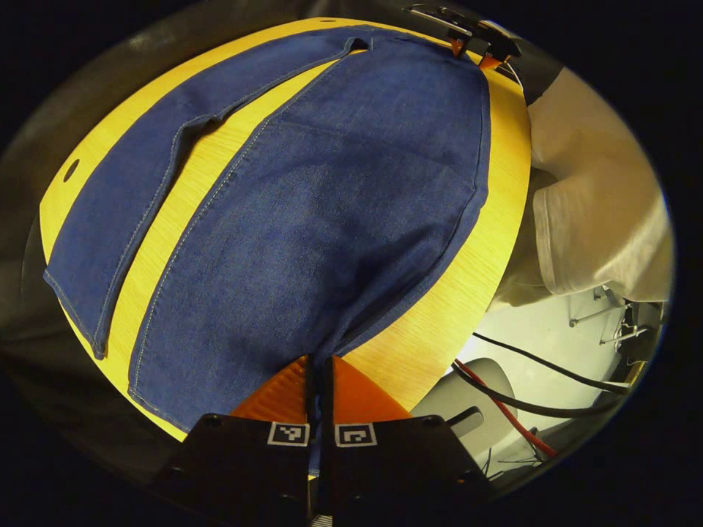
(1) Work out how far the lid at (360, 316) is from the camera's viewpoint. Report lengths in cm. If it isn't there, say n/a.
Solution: n/a
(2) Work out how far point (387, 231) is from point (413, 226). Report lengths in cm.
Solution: 2
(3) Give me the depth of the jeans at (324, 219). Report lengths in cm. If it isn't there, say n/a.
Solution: 15
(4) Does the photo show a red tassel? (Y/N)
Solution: N
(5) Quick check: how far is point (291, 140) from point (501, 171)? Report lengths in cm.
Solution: 19
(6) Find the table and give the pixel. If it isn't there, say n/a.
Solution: (470, 293)
